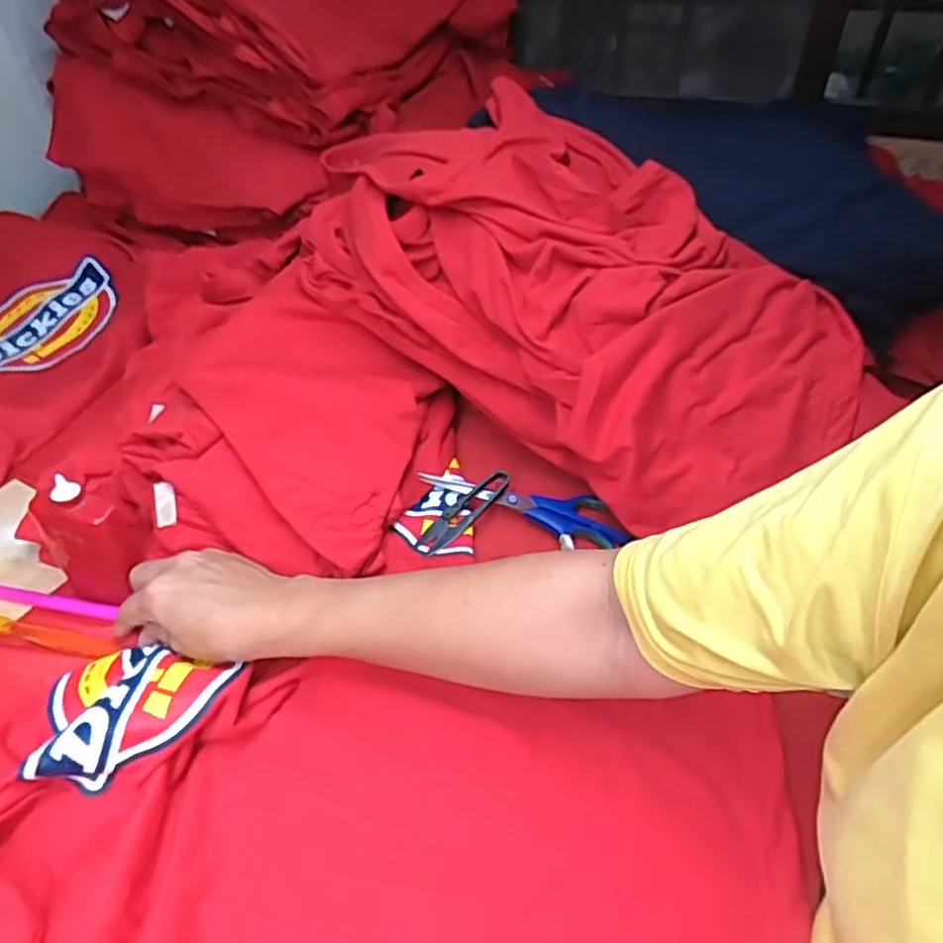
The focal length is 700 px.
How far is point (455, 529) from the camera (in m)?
0.557
